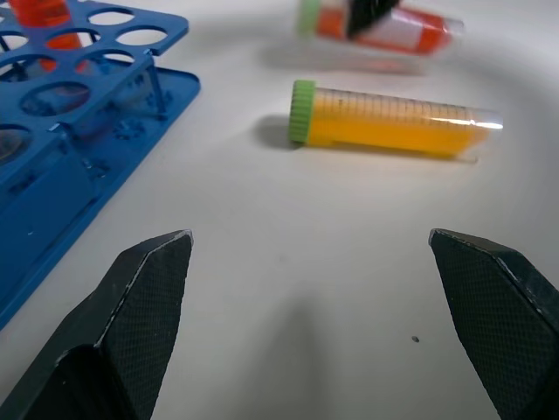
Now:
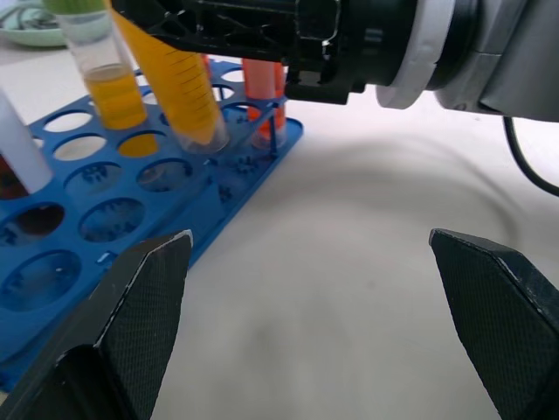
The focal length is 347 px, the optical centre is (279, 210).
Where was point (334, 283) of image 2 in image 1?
[238, 261]
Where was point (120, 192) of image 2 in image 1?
out of view
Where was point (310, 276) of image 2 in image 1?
[209, 257]
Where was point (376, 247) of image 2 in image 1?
[285, 213]
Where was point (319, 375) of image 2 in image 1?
[221, 377]
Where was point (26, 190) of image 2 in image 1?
out of view
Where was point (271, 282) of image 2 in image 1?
hidden
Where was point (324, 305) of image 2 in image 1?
[226, 290]
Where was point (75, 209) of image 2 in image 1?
out of view
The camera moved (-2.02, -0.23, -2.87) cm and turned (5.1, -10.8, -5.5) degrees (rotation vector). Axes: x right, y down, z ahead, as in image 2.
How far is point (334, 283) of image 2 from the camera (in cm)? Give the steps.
In image 1: (238, 261)
Lens distortion: small
With the camera's turn undone = (238, 261) rotated by (-5.1, 10.8, 5.5) degrees = (297, 292)
Disparity in x = 297 - 334 = -37 px
Pixels from centre = 297 - 279 = 18 px
Depth = (focal length * move right - pixels from centre * move ahead) / disparity = (347 * (-2.02) - 18 * (-2.87)) / (-37) = (-700.94 - (-51.66)) / (-37) = -649.28 / (-37) = 17.5 cm
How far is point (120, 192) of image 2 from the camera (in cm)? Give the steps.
In image 1: out of view, so can't triangulate
Depth ~ 16.3 cm
